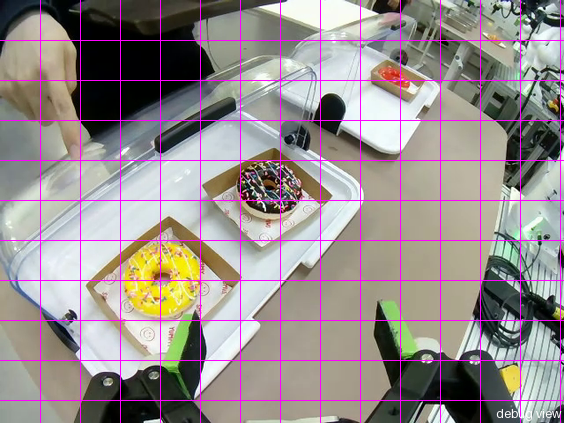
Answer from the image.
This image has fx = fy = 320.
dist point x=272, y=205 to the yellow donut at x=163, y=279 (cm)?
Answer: 17.4 cm
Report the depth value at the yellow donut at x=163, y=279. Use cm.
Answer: 36.7 cm
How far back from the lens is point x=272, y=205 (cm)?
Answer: 43.3 cm
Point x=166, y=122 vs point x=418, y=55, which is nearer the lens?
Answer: Point x=166, y=122
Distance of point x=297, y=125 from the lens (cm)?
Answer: 48.8 cm
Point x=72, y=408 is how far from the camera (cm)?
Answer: 26.5 cm
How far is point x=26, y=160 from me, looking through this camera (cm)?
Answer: 156.5 cm
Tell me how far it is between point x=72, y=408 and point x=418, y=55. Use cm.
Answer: 385.2 cm
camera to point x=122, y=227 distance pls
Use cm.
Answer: 41.0 cm
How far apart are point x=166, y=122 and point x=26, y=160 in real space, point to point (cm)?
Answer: 201.5 cm
